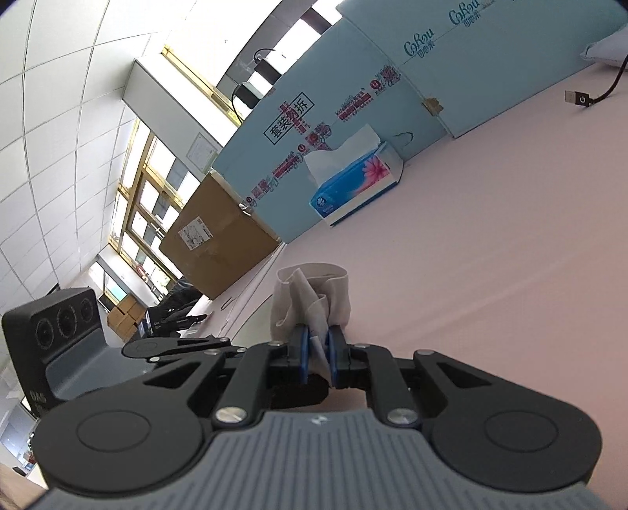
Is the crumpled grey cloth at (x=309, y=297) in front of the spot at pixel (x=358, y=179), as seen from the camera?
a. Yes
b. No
a. Yes
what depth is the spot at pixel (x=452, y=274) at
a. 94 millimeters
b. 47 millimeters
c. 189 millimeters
c. 189 millimeters
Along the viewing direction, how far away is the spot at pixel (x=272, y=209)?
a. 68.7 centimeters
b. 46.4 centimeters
a. 68.7 centimeters
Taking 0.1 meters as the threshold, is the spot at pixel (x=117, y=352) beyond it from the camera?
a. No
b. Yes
b. Yes
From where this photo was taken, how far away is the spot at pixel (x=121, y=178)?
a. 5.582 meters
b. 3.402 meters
b. 3.402 meters
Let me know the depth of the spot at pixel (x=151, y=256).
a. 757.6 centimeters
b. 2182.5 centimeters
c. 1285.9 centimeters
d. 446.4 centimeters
d. 446.4 centimeters
